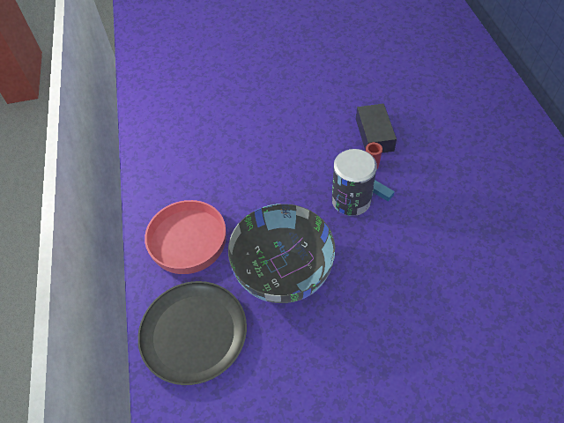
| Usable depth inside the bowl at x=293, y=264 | 3 inches |
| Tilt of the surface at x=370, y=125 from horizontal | 0 degrees |
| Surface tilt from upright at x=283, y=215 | 14 degrees |
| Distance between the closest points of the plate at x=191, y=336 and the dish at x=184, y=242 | 1 inch |
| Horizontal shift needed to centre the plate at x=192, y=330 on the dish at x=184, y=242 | 7 inches |
